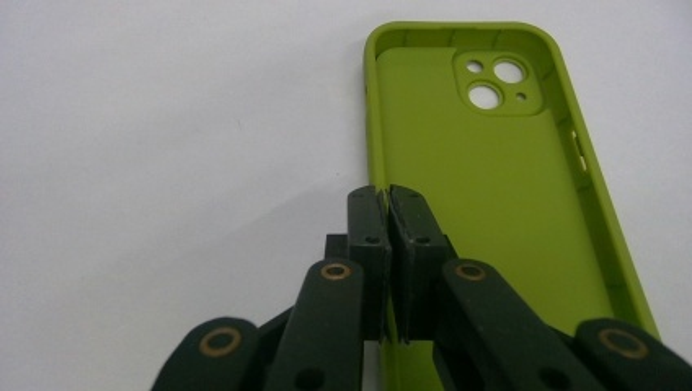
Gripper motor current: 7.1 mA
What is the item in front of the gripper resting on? The green phone case is on a plain white surface.
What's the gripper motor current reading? 7.1 mA
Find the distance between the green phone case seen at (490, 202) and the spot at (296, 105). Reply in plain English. They're about 81 millimeters apart.
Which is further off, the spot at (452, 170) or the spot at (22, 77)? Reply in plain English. I'd go with the spot at (22, 77).
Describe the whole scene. A lime-green phone case lies open side up on a plain white or light grey surface, with its camera cutouts at the far end. A black gripper reaches in from the bottom of the view, its two jaws together or nearly so in front of the case's left edge. The rest of the surface in view is bare.
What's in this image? A dark two-fingered gripper is over an empty green phone case lying on a plain white surface.
